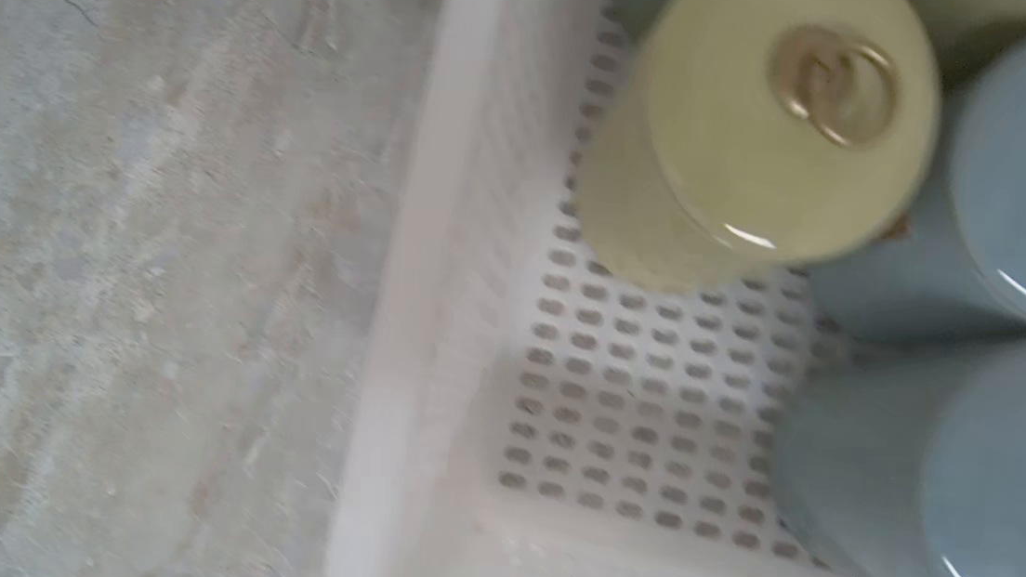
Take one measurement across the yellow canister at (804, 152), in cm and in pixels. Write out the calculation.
Real size ≈ 7.7 cm
Edges: (636, 63), (905, 205)
Size in pixels = √((905 − 636)² + (205 − 63)²) = 304 px
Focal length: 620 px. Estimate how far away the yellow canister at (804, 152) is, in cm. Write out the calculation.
Distance from the camera = focal length × real size / size in pixels = 620 × 7.7 / 304 = 15.7 cm
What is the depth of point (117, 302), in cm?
25.0
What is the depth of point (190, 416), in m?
0.249
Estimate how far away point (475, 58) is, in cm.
14.9
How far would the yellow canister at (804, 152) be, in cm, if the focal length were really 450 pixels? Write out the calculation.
Distance from the camera = focal length × real size / size in pixels = 450 × 7.7 / 304 = 11.4 cm
